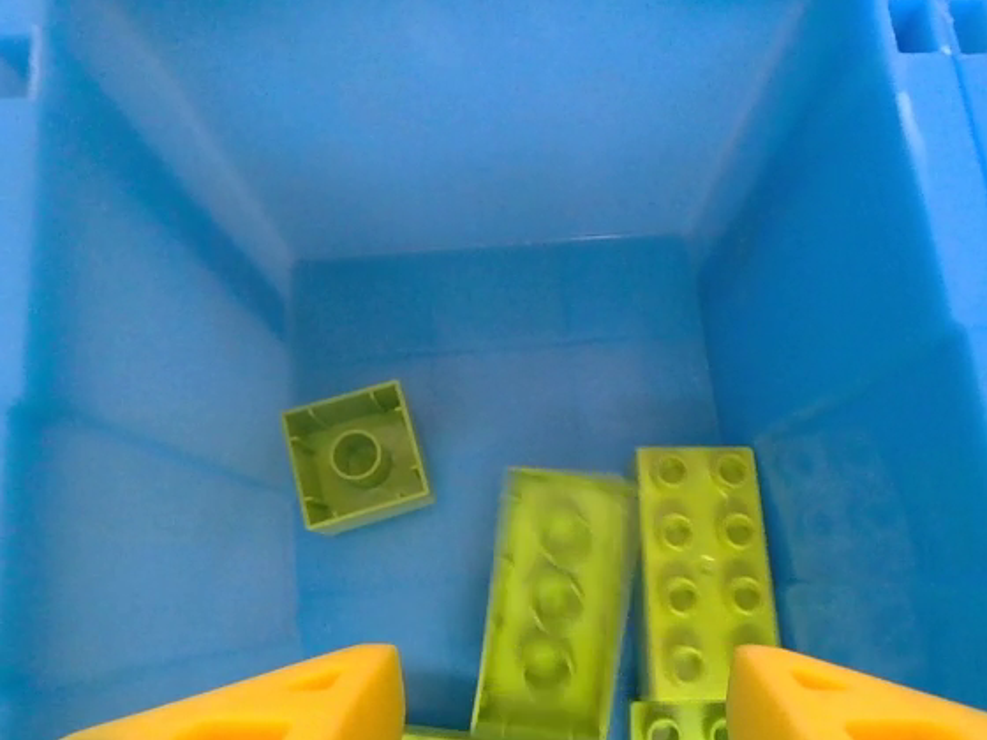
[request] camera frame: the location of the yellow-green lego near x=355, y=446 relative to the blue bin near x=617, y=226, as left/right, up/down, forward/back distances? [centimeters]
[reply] 7.2cm to the left / 6.6cm down / 2.7cm back
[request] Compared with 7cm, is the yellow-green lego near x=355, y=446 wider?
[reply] no
